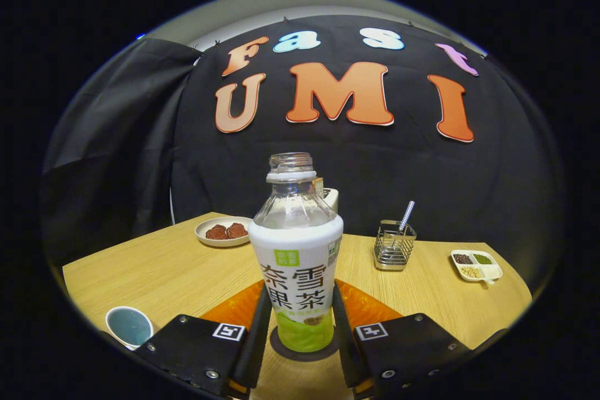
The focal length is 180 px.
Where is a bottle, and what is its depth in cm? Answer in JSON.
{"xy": [296, 224], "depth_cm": 8.7}
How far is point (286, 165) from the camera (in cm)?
9.3
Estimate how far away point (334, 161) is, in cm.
51.4
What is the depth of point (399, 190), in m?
0.47
